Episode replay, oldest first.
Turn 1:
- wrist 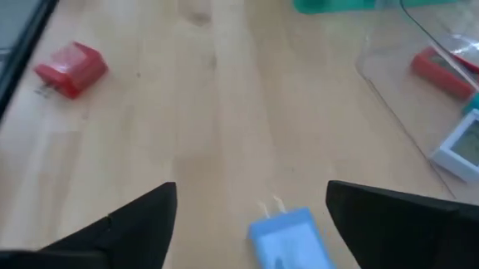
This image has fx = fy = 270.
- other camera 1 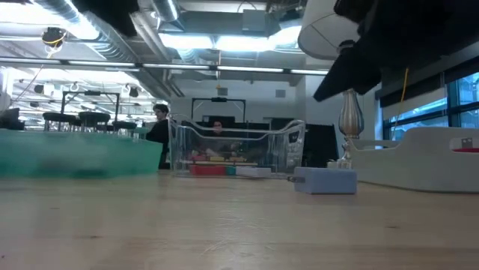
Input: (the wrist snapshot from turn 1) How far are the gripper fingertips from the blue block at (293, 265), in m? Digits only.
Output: 0.092
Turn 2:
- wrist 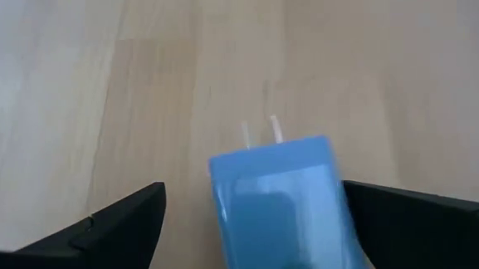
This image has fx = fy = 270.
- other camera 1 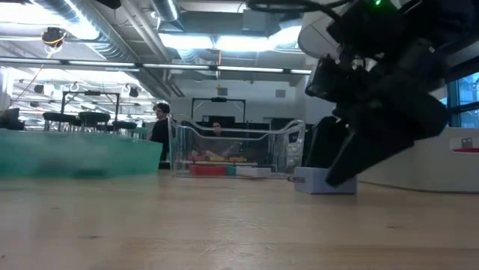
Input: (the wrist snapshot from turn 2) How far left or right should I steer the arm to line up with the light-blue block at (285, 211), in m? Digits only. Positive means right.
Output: 0.008
